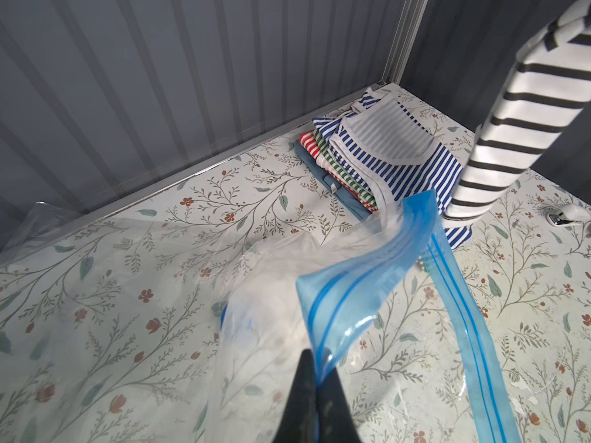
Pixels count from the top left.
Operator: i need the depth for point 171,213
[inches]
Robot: 15.8
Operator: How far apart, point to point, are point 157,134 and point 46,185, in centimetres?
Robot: 15.2
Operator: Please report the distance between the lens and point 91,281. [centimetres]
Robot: 34.0
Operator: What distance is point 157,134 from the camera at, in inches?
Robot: 16.1
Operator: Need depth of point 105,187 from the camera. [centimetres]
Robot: 41.2
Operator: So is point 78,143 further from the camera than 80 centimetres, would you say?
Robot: nope
